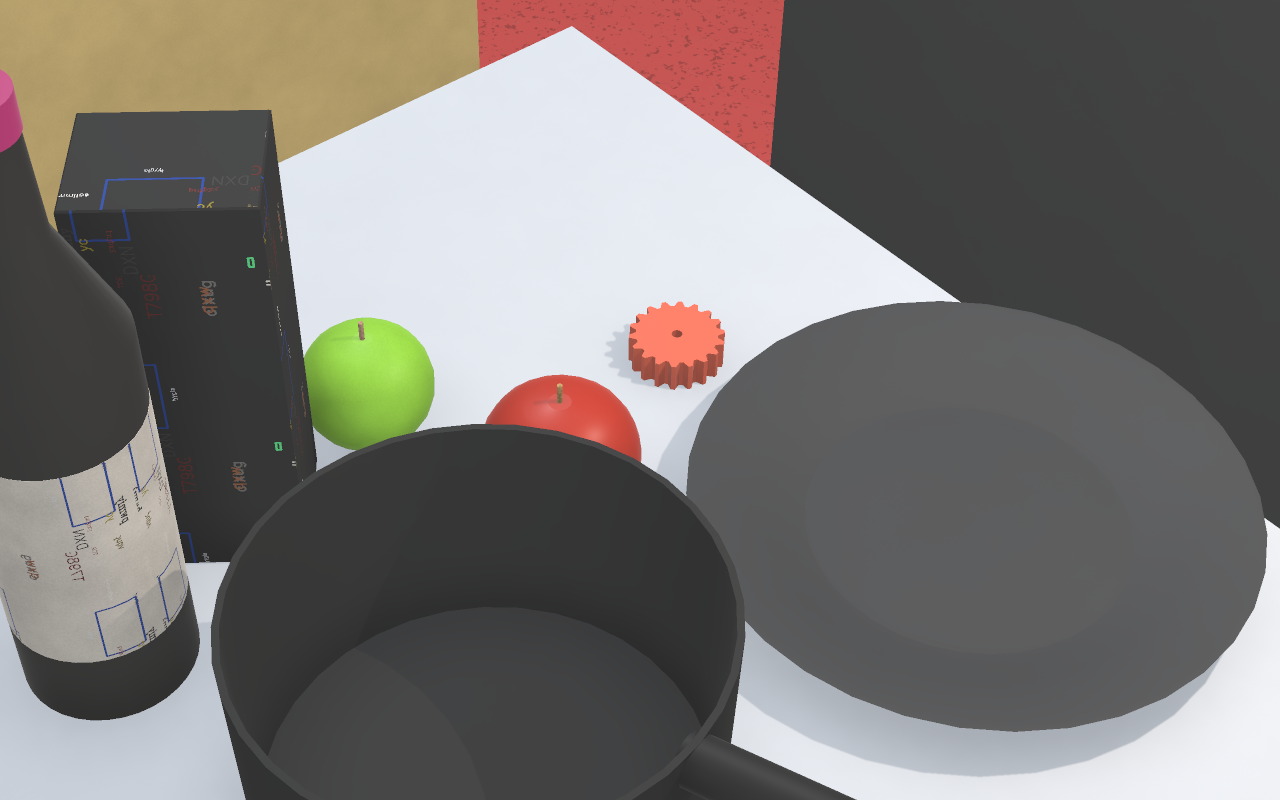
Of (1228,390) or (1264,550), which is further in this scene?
(1228,390)

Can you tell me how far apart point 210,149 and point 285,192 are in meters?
0.31

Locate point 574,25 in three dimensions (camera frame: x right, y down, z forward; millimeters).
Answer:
(-84, -478, 2596)

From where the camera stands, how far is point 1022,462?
0.98 m

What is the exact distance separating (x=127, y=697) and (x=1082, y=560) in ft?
1.41

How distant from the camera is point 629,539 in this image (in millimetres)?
852

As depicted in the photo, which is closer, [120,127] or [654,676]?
[120,127]

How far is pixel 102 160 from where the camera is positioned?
2.634 ft

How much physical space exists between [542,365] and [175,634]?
0.821ft

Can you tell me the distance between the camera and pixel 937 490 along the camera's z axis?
966 millimetres

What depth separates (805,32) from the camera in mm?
1383

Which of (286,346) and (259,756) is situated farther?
(286,346)

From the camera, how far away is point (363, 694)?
874 millimetres

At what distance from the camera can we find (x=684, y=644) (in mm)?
857

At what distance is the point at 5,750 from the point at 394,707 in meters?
0.16

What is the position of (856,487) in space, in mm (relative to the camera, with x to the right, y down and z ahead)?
(103, 42, 966)

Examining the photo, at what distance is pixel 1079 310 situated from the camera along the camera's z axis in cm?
129.7

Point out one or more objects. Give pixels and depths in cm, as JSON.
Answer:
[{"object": "gear", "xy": [676, 345], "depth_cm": 101.6}, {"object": "box", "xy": [200, 303], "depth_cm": 81.7}]
